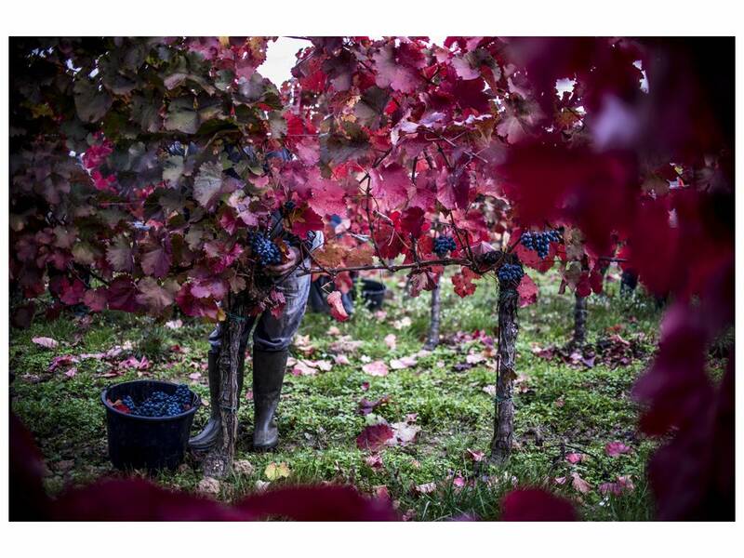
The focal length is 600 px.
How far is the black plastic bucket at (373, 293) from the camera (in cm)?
505.9
